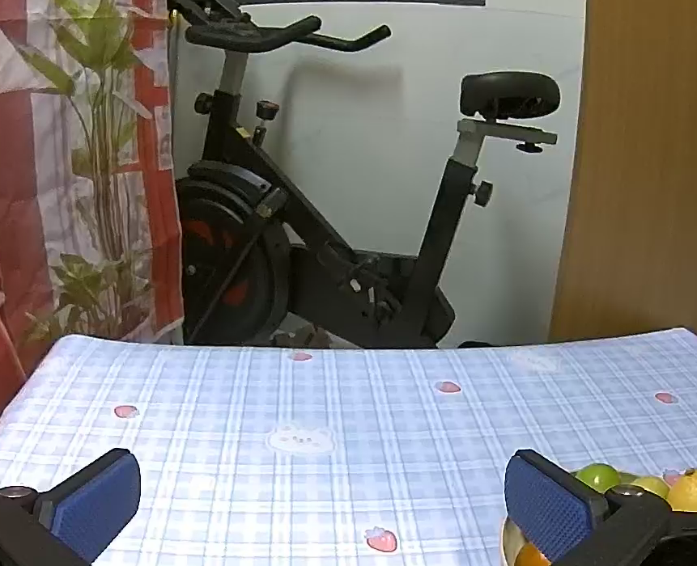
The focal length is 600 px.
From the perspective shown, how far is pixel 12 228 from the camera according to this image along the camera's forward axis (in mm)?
889

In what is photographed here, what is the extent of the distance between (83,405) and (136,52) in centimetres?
78.8

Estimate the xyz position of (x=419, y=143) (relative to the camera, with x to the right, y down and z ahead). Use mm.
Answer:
(169, -329, 1397)

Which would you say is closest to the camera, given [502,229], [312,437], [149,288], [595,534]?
[595,534]

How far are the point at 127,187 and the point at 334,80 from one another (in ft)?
1.916

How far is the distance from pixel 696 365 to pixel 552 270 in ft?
2.424

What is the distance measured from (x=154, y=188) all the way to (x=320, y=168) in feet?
1.514

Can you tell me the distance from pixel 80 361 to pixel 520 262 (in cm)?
105.3

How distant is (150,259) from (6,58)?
52.9 centimetres

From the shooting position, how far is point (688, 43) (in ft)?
2.107

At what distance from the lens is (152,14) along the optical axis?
108.4 centimetres

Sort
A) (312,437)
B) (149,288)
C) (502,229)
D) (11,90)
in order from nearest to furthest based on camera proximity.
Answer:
(312,437)
(11,90)
(149,288)
(502,229)

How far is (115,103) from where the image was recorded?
1050 mm

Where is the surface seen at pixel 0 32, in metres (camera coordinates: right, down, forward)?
(-0.537, -0.399, 0.775)

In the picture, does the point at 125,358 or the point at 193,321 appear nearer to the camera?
the point at 125,358

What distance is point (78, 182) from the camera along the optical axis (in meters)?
1.006

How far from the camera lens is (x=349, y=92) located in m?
1.417

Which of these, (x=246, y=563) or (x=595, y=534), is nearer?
(x=595, y=534)

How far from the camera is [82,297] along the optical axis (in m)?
1.058

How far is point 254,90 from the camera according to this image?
4.912 ft

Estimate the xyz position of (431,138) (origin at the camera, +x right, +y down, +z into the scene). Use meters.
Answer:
(0.194, -0.338, 1.382)

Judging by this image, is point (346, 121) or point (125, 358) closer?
point (125, 358)

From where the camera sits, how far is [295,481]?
0.465 metres
